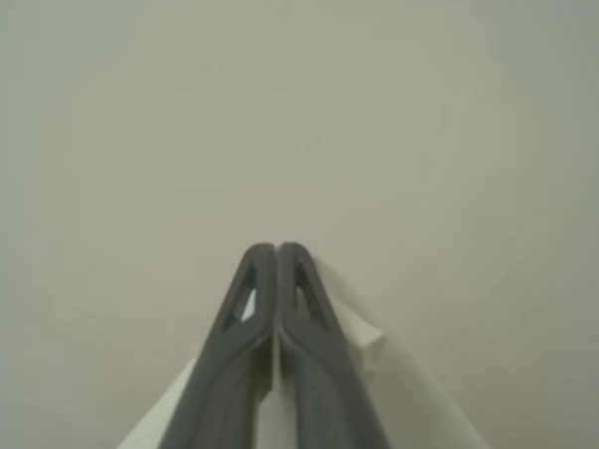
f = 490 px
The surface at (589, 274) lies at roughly 0.35 metres from the camera.
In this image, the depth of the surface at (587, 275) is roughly 0.35 metres.
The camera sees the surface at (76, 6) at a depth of 0.32 metres.
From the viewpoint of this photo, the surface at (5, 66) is 0.33 metres away.
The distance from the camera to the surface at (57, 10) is 0.32 metres.
